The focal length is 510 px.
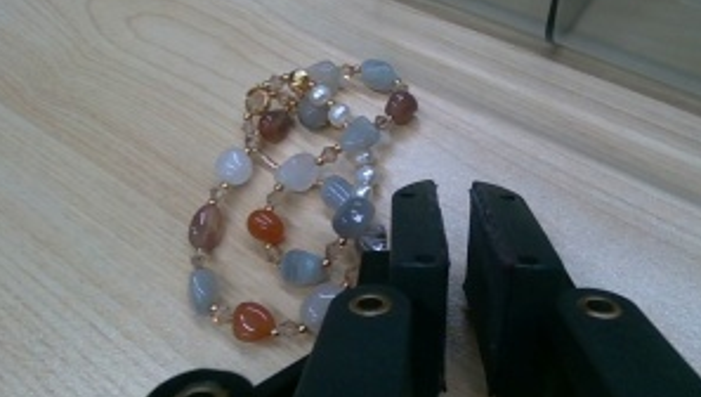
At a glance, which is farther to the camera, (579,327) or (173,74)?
(173,74)

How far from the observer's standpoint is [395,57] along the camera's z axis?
0.494 feet

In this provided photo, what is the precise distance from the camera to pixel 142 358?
0.12 meters

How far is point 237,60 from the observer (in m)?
0.16

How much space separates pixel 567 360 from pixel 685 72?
106 mm

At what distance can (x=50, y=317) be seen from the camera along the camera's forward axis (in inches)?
5.02

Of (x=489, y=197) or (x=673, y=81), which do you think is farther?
(x=673, y=81)

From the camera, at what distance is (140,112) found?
0.515 ft

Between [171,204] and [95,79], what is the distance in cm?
5.8

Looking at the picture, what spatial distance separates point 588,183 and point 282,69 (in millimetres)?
93

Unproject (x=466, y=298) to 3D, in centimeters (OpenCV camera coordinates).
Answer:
(2.2, 1.9, 9.3)

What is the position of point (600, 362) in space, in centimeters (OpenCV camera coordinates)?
(2.9, 1.9, 5.7)

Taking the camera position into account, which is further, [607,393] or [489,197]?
[489,197]

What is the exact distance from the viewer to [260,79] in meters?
0.16

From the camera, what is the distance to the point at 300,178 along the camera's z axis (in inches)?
5.13

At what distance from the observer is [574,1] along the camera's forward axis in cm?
14.9

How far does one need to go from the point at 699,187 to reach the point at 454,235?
2.47 inches
